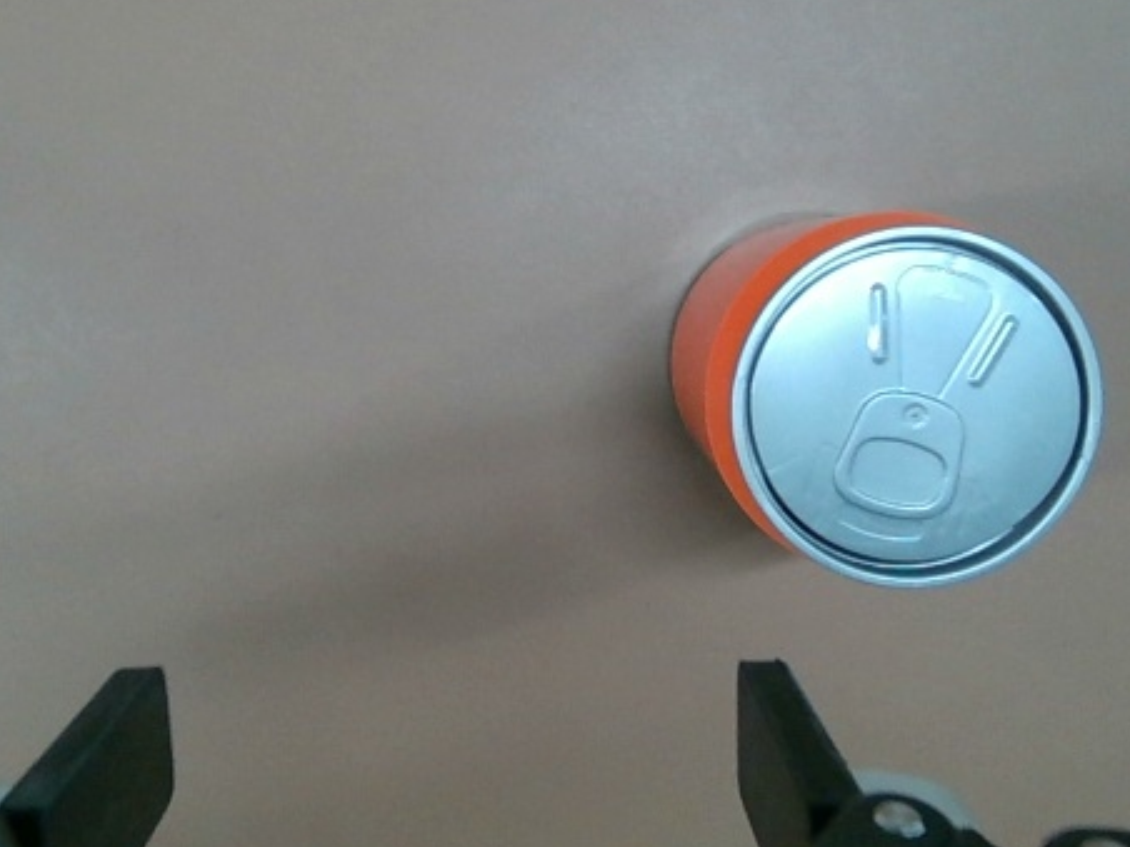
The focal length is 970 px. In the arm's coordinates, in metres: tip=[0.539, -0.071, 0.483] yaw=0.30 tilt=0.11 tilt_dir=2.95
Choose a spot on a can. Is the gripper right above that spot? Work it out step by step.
Can: at (886, 401)
Spot straight below the gripper: (566, 369)
Offset right in the picture ≈ 0.152 m
Offset up in the picture ≈ 0.007 m (measured in the arm's xy plane; from this camera angle, the point appears below the landing spot)
Picture right, in the arm's axes = (cos(yaw), sin(yaw)) = (cos(0.30), sin(0.30)) = (0.955, 0.296)
Picture up, in the arm's axes = (-sin(yaw), cos(yaw)) = (-0.296, 0.955)
Move = offset right · picture right + offset up · picture up = 0.152 · (0.955, 0.296) + 0.007 · (-0.296, 0.955) = (0.143, 0.052) m
New position = tip + move = (0.539, -0.071) + (0.143, 0.052) = (0.682, -0.019) m
Length of the move = √(0.143² + 0.052²) = 0.152 m
Lined up (within 0.02 m)? 0.152 ≥ 0.02, so no
